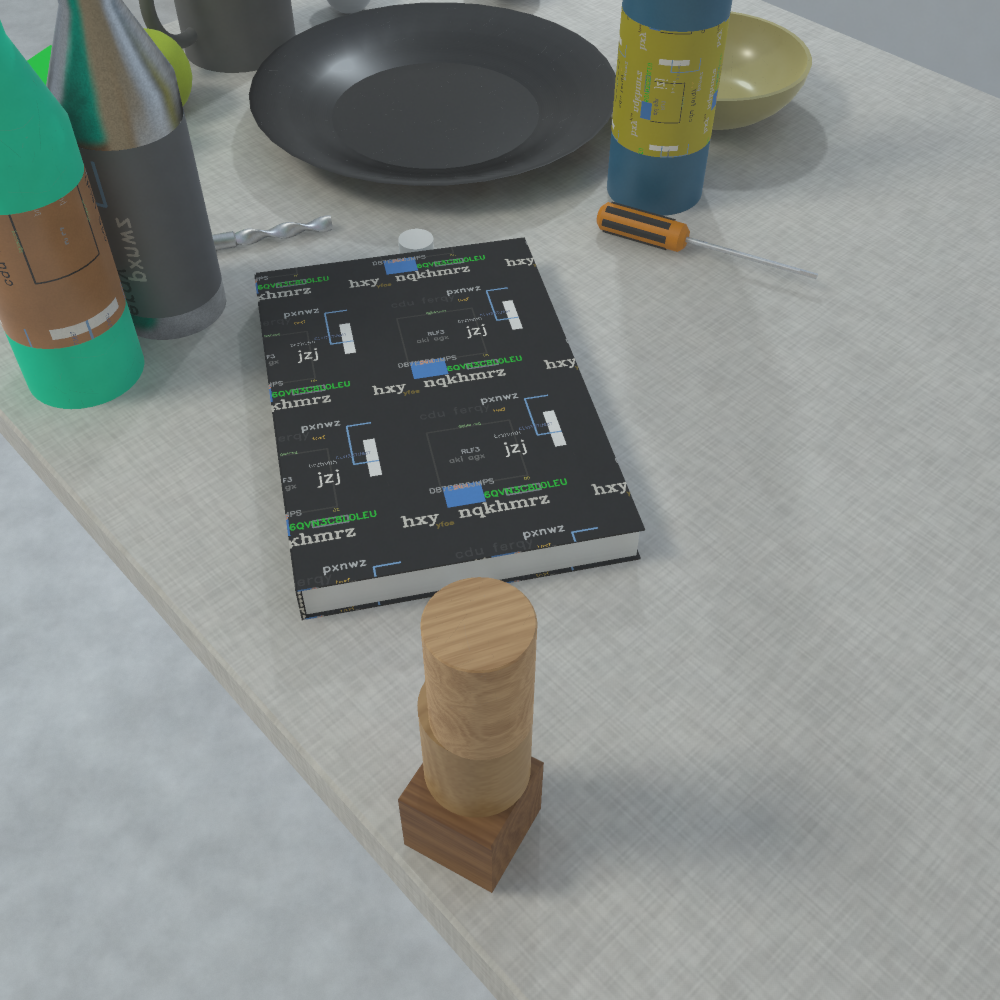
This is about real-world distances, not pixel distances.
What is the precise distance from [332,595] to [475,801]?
0.445ft

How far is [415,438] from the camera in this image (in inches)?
20.44

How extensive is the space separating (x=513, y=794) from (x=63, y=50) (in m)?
0.379

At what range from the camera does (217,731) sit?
1.319m

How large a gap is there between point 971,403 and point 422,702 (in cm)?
35.9

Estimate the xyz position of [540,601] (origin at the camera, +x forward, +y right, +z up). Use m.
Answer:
(0.482, 0.018, -0.044)

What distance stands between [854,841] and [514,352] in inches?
11.06

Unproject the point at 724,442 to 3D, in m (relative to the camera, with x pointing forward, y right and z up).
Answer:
(0.547, 0.111, 0.029)

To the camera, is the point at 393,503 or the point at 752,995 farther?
the point at 393,503

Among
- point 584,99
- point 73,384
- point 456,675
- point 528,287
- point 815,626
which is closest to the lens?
point 456,675

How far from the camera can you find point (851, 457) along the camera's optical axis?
1.774ft

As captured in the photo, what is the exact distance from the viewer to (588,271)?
2.101 feet

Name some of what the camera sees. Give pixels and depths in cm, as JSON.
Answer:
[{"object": "plate", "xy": [433, 93], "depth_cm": 77.0}, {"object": "cylinder", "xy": [479, 666], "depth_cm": 30.6}]

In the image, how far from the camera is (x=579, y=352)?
59.3 centimetres

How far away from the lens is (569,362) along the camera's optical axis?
0.555 metres

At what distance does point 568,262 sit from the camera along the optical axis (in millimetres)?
646

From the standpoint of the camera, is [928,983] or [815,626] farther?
[815,626]

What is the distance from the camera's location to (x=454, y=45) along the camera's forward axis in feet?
2.644
